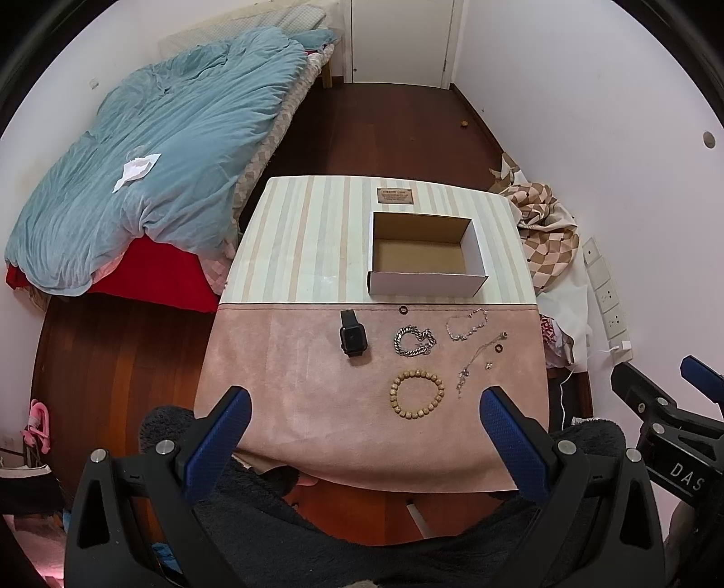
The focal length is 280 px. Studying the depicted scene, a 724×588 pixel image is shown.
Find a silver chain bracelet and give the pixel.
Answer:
(414,343)

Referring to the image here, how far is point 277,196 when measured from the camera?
554 mm

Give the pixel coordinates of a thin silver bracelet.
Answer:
(467, 324)

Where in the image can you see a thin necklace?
(464,373)

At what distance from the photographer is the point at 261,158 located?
0.655m

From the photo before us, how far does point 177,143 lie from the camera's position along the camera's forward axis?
1.402 ft

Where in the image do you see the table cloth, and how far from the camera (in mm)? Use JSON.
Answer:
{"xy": [317, 407], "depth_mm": 374}

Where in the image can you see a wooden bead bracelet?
[416, 395]

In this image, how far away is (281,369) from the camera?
1.302 feet

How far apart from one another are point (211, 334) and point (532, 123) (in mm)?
1503

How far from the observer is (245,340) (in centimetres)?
41.5

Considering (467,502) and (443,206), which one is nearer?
(443,206)

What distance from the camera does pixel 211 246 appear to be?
0.493m

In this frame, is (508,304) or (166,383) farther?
(166,383)

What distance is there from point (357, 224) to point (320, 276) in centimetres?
13.4

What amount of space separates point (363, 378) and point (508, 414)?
0.317m

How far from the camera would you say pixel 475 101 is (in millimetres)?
1487

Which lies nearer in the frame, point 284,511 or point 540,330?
point 284,511

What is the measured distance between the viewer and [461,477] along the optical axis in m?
0.339

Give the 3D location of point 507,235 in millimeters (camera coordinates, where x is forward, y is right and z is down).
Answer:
(516, 302, -150)

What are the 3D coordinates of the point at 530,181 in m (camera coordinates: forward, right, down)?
(1.073, 0.812, -0.612)

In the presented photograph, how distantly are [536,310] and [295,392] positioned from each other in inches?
17.31

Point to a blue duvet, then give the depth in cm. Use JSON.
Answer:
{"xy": [159, 158], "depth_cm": 39.9}
